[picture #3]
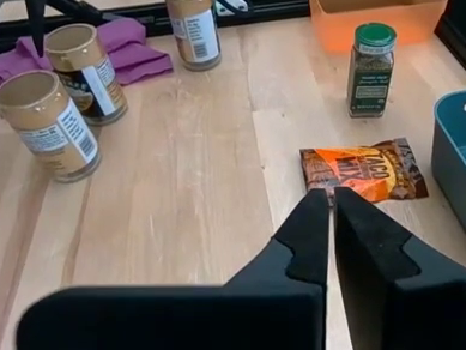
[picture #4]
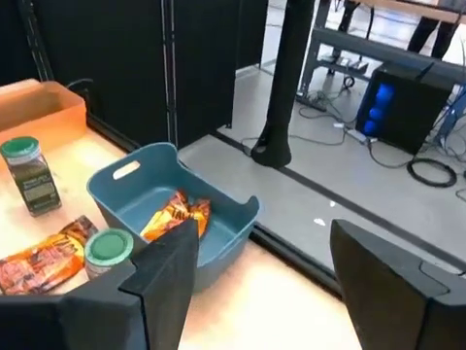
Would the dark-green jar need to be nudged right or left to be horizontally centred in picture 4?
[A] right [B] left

[A] right

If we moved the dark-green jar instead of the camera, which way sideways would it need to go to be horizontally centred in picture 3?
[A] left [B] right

[A] left

